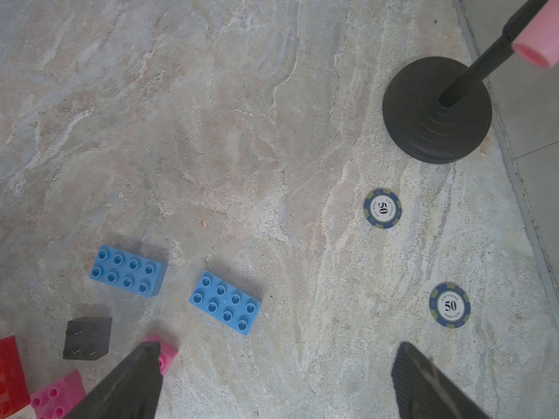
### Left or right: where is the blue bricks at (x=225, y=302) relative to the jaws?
Left, no doubt.

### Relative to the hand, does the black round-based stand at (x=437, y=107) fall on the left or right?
Should be right.

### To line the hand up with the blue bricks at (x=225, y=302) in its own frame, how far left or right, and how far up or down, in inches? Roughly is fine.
Move 2 inches to the left and 4 inches down.

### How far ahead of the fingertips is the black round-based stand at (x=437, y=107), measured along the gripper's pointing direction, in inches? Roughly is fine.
It's 9 inches.

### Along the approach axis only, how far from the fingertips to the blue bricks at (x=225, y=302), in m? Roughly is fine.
0.13 meters in the pointing direction.

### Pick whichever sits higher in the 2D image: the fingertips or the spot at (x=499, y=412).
The fingertips are higher in the 2D image.

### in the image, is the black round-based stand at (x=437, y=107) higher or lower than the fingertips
In the image, the black round-based stand at (x=437, y=107) appears higher than the fingertips.

